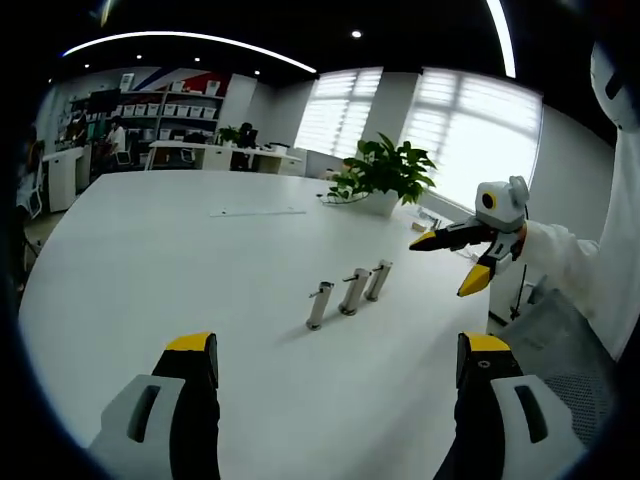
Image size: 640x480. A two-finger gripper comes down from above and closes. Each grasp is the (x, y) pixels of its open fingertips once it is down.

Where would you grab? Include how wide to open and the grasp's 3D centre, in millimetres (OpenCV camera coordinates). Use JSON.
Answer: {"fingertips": [[348, 283], [361, 299]], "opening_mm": 35, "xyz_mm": [29, 64, 271]}

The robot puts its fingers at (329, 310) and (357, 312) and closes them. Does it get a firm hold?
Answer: No

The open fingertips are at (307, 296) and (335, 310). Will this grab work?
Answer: Yes

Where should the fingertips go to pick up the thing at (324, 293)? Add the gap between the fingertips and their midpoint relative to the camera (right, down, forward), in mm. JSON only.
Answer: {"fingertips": [[300, 302], [336, 308]], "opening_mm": 41, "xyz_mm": [-15, 71, 227]}

